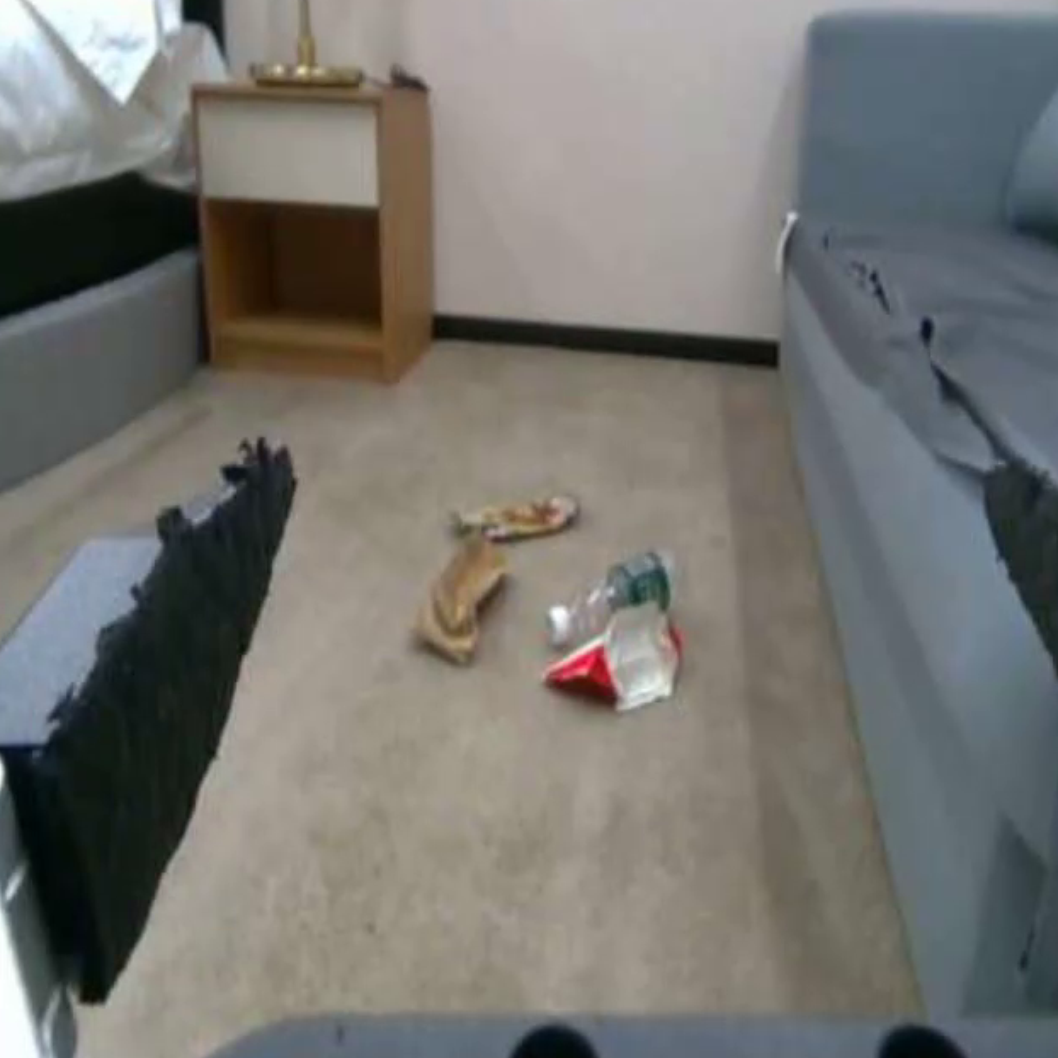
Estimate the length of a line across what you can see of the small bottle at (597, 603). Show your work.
Actual span: about 15.9 cm
Opposite edges: (548, 622), (674, 574)
Span in pixels = sqrt((674 - 548)^2 + (622 - 574)^2) = 135 px
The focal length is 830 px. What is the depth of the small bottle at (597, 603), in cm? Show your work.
Depth = focal length * actual span / span in pixels = 830 * 15.9 / 135 = 97.8 cm
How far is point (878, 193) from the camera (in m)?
1.631
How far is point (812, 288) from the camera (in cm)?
120.4
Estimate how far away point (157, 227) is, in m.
1.616
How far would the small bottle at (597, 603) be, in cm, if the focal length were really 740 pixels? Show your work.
Depth = focal length * actual span / span in pixels = 740 * 15.9 / 135 = 87.2 cm
